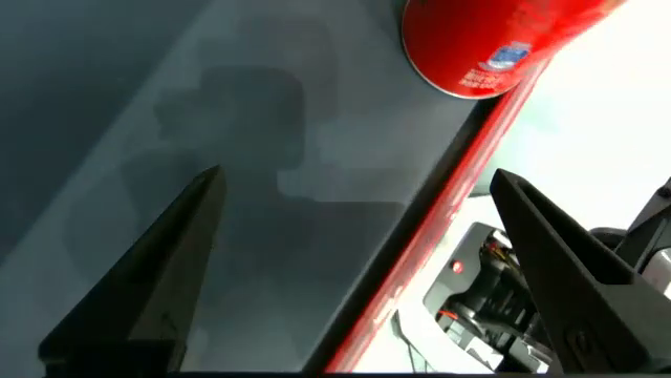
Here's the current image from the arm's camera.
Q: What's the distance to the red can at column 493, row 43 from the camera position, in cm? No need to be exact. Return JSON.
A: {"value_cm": 12}
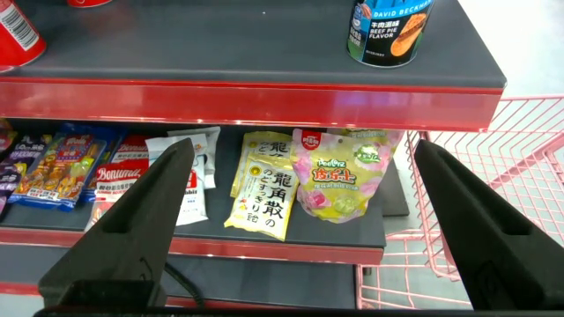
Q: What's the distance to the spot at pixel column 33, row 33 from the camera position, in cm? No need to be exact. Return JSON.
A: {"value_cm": 28}
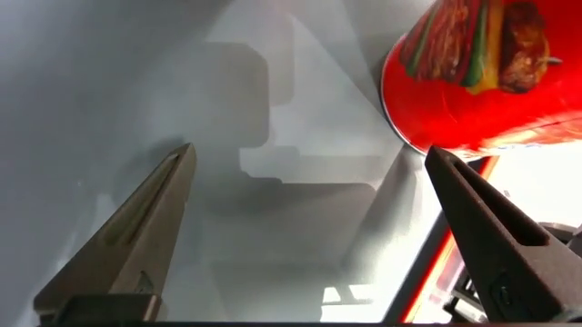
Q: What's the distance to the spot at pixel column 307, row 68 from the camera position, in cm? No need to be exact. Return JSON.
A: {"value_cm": 14}
